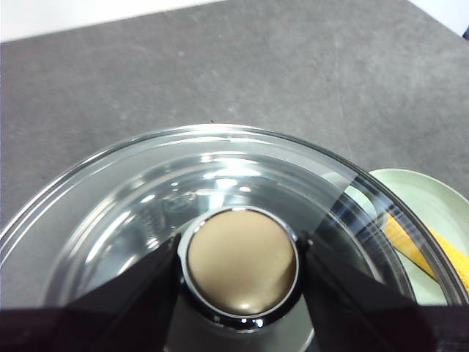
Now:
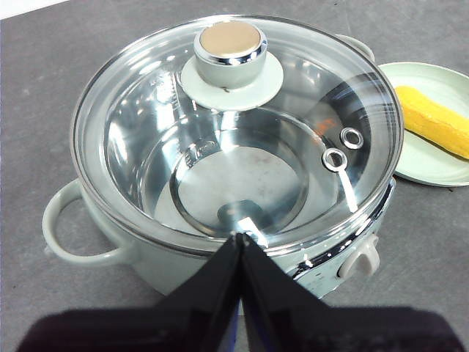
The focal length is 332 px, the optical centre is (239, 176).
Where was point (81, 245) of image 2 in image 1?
out of view
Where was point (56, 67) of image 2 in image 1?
[14, 128]
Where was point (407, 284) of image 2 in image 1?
out of view
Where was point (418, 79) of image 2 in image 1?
[410, 186]
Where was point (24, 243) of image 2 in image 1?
out of view
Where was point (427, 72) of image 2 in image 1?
[419, 179]
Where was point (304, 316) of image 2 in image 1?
on the gripper
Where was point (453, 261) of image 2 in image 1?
out of view
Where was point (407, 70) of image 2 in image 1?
[399, 175]
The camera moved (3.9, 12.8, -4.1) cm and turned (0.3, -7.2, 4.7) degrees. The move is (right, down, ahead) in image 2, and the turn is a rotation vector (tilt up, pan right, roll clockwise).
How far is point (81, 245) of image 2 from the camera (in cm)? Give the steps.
In image 1: out of view, so can't triangulate
Depth ≈ 34.4 cm
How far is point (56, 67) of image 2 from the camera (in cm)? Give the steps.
In image 1: (14, 128)
Lens distortion: small
Without the rotation = (14, 128) rotated by (-0.3, 7.2, -4.7) degrees = (68, 149)
Disparity in y = 149 - 67 = 82 px
Pixels from centre = 149 - 176 = -27 px
Depth = (focal length * move down - pixels from centre * move ahead) / disparity = (332 * 12.8 - (-27) * (-4.1)) / 82 = (4249.6 - 110.7) / 82 = 4138.9 / 82 = 50.5 cm
